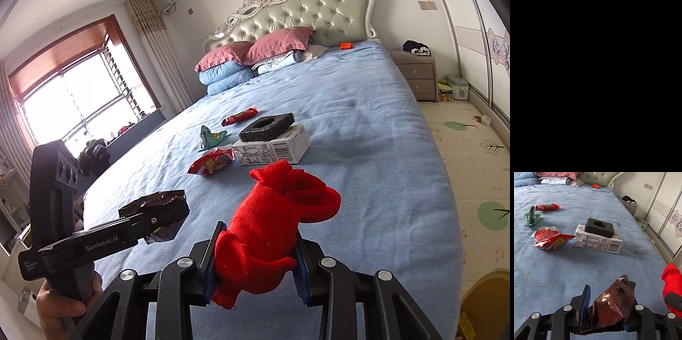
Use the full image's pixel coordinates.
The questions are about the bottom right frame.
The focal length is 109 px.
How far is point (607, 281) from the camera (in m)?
0.20
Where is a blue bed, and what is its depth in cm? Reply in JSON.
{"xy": [514, 275], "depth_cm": 14.4}
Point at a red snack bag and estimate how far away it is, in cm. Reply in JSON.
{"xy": [548, 239], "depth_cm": 17.4}
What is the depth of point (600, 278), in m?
0.20
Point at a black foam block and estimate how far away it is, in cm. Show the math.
Pixel: (600, 227)
Opposite edges: (585, 224), (614, 231)
Span in the image = sqrt((614 - 585)^2 + (231 - 224)^2) = 30 px
Actual span: about 6.6 cm
Depth = focal length * actual span / span in the image = 109 * 6.6 / 30 = 24.0 cm
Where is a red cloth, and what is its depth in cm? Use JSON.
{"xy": [673, 280], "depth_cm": 13.5}
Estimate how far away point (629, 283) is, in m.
0.10
